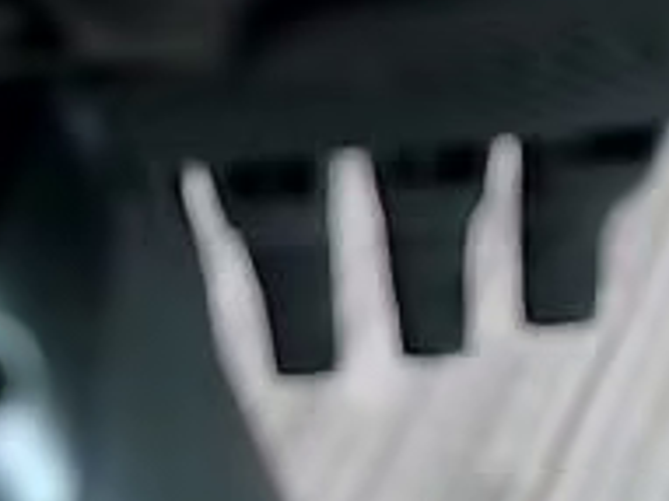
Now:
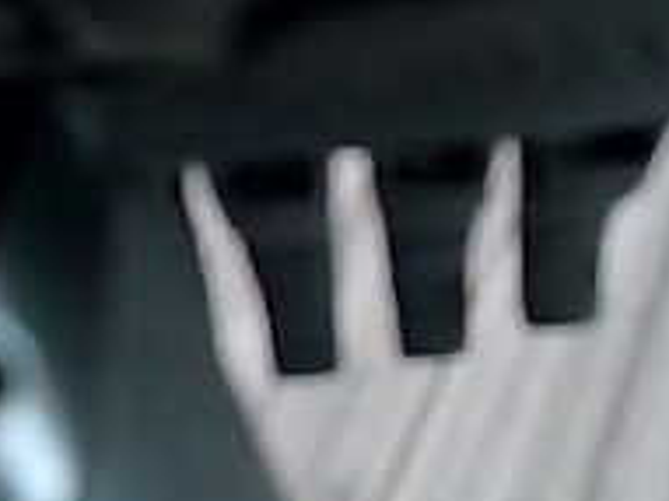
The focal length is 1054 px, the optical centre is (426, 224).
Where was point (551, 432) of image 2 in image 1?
out of view
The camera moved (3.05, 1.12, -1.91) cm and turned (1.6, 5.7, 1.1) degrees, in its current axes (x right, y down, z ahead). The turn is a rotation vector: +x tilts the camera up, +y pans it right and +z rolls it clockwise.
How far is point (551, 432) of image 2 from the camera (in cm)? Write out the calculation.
Match in image 1: out of view, so can't triangulate
Depth by eye ≈ 61.9 cm
